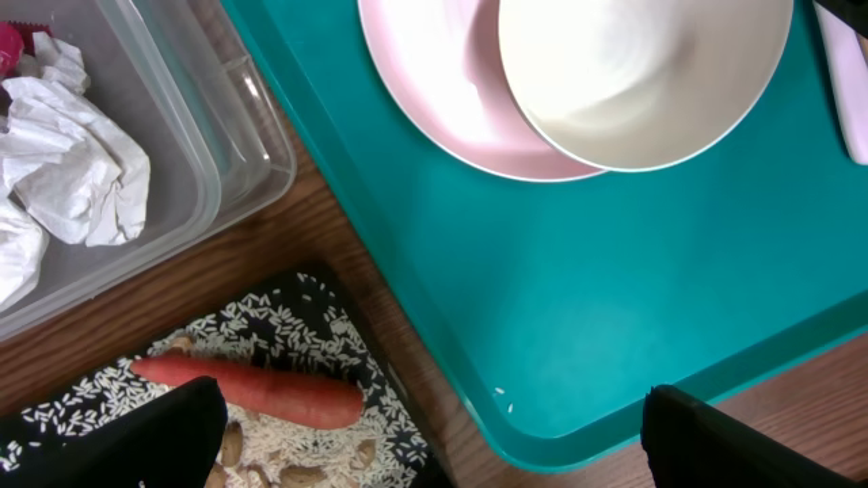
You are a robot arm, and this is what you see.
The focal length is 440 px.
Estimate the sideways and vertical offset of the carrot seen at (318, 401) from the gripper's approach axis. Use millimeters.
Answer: 65 mm to the left, then 114 mm down.
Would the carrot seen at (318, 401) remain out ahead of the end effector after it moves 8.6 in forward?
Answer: No
